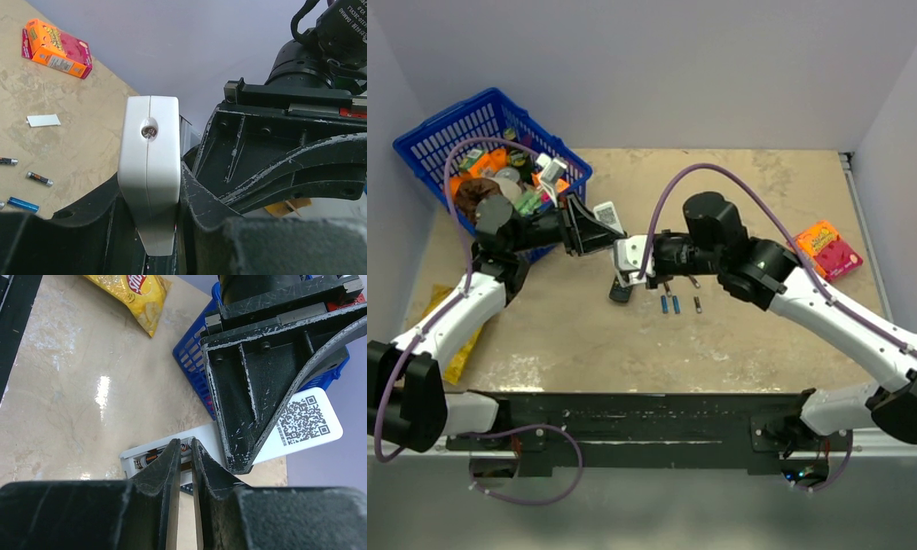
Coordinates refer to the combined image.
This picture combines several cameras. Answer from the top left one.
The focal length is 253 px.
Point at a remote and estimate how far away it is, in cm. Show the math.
Position in the image: (150, 159)
Edge pixels: (117, 175), (180, 175)
Span in pixels = 180 − 117 = 63 px
Actual span ≈ 1.9 cm
Distance from the camera = focal length × actual span ÷ span in pixels = 253 × 1.9 ÷ 63 = 7.6 cm
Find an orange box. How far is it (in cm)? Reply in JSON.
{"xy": [57, 49], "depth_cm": 56.7}
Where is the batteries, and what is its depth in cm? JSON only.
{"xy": [0, 160], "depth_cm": 38.1}
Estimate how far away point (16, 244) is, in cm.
3.3
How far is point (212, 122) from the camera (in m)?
0.177
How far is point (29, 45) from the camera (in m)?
0.569
